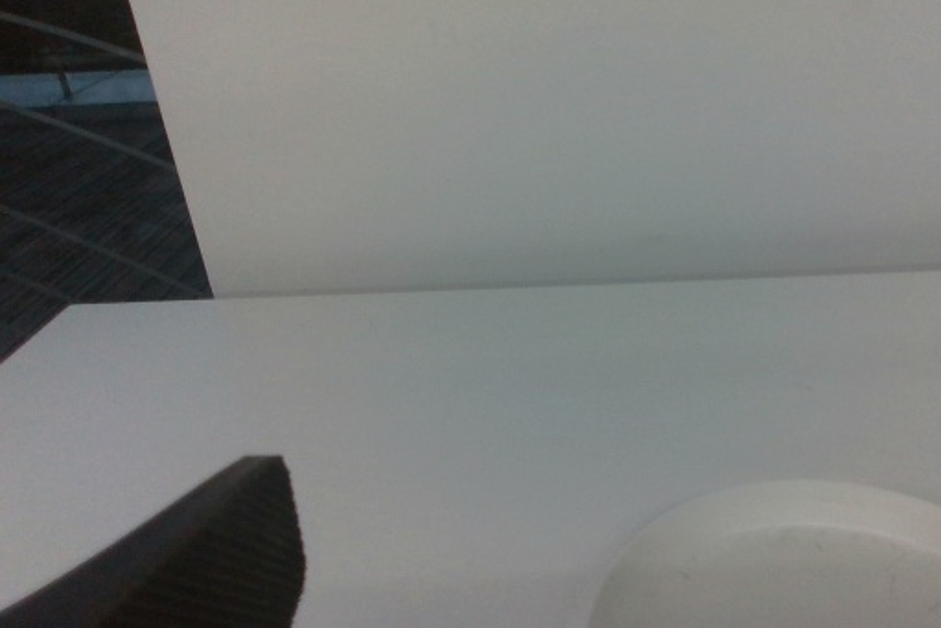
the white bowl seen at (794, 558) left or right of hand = right
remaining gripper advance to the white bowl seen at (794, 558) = 186 millimeters
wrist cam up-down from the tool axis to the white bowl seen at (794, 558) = down 155 millimeters
